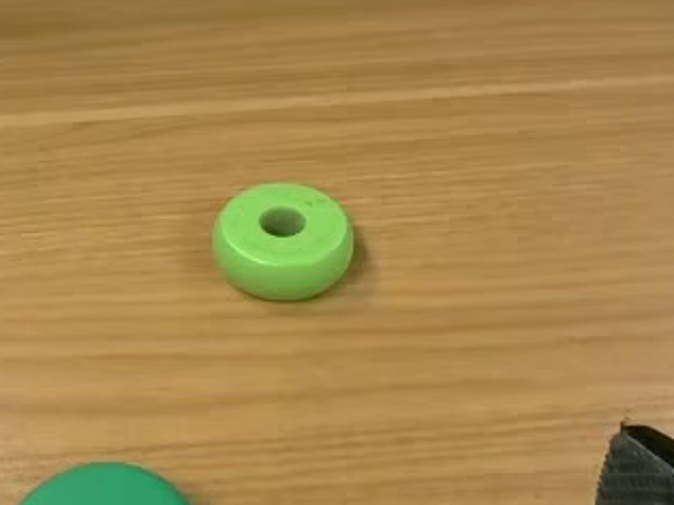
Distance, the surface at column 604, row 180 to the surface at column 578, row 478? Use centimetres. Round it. Approx. 16 cm.
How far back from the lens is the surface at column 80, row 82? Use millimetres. Approx. 420 mm.
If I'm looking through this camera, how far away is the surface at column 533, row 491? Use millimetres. Approx. 265 mm.
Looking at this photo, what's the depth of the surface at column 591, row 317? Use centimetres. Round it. Approx. 32 cm.
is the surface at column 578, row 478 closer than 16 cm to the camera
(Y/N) N.
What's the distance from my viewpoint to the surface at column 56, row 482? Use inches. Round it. Approx. 9 in.
